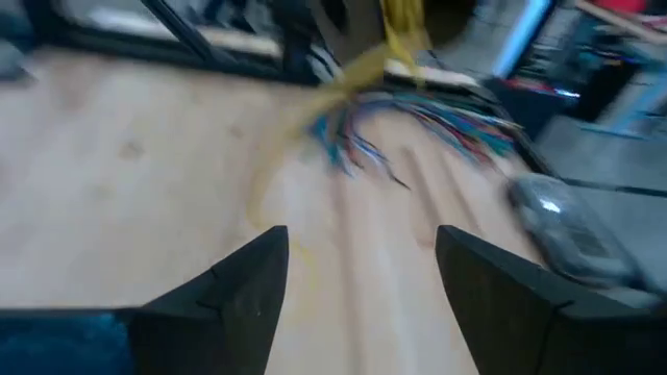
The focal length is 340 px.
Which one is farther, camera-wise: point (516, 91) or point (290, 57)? point (516, 91)
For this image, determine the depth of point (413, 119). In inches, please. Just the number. 21.3
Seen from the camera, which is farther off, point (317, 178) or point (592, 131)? point (592, 131)
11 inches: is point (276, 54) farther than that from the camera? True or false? true
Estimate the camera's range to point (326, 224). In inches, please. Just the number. 13.4
